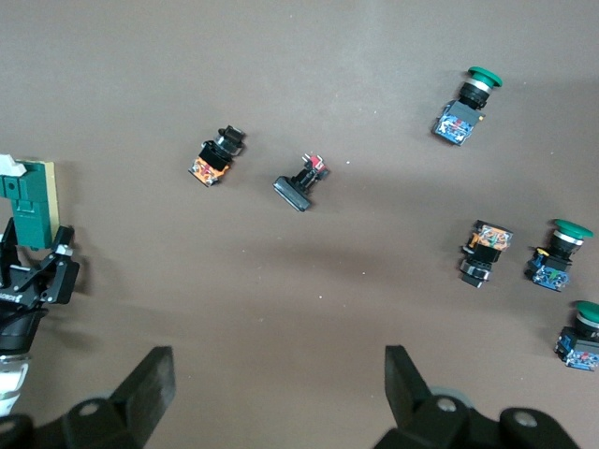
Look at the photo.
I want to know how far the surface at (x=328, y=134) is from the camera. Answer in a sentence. The surface at (x=328, y=134) appears at a camera distance of 439 mm.
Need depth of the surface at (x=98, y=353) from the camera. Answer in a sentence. Measured from the camera, the surface at (x=98, y=353) is 576 mm away.
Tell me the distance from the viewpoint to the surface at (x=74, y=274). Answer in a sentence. The distance from the camera to the surface at (x=74, y=274) is 504 mm.
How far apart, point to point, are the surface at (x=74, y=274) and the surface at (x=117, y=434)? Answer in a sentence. The distance of the surface at (x=74, y=274) from the surface at (x=117, y=434) is about 499 mm.
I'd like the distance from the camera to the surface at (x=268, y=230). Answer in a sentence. The camera sees the surface at (x=268, y=230) at a depth of 482 mm.
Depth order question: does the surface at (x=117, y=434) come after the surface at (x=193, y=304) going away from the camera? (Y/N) N
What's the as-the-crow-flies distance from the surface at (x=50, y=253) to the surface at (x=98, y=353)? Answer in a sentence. The distance separating the surface at (x=50, y=253) and the surface at (x=98, y=353) is roughly 187 mm.
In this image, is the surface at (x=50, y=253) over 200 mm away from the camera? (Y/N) Y
